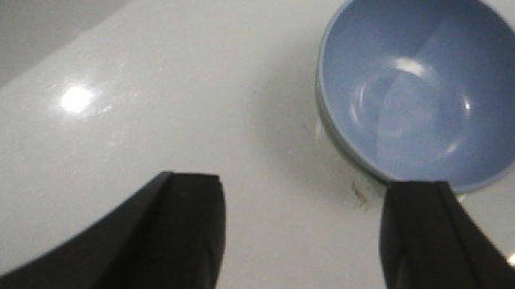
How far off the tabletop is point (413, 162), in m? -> 0.026 m
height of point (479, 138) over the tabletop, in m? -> 0.028 m
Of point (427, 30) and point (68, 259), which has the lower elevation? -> point (427, 30)
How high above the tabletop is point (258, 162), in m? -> 0.000 m
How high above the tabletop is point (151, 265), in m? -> 0.269 m
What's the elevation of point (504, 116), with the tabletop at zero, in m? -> 0.041 m
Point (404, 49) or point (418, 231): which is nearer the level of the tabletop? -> point (404, 49)
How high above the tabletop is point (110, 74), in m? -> 0.000 m
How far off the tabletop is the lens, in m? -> 0.361 m
